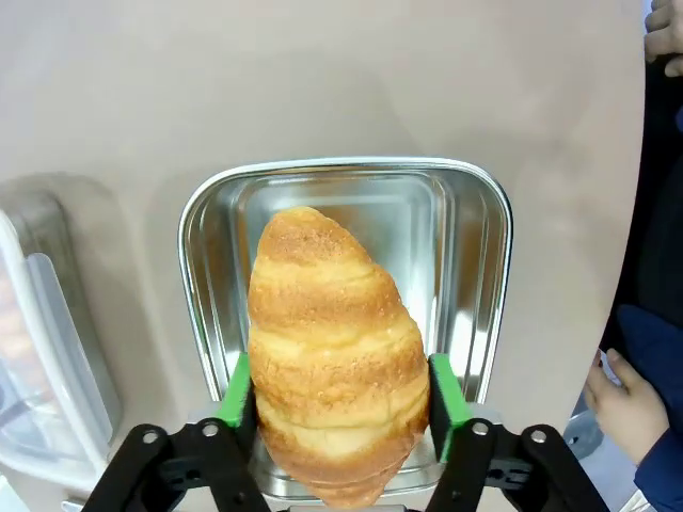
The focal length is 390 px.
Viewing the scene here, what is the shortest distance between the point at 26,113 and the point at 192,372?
7.48 inches

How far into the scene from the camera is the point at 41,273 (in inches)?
5.59

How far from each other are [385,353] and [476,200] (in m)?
0.081

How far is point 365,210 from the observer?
0.624 feet

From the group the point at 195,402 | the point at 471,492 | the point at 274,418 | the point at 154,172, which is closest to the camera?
the point at 471,492

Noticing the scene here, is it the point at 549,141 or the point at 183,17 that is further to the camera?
the point at 549,141

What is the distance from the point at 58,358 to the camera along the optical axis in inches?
5.87

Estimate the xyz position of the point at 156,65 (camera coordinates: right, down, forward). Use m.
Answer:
(-0.091, -0.097, 0.157)

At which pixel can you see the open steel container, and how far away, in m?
(470,268), 0.173 m

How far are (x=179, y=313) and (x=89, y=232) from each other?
71 millimetres

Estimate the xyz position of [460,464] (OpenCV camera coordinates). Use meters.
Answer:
(0.028, 0.048, 0.081)

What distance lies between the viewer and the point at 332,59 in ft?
0.534

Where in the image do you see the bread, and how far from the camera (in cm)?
[333,346], 10.5 cm

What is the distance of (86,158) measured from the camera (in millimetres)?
171

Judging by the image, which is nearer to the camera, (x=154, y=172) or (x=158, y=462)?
(x=158, y=462)

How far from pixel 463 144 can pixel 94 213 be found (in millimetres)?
200

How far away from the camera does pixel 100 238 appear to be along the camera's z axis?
7.37 inches

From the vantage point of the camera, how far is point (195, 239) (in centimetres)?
14.1

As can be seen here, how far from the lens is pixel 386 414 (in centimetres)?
10.6
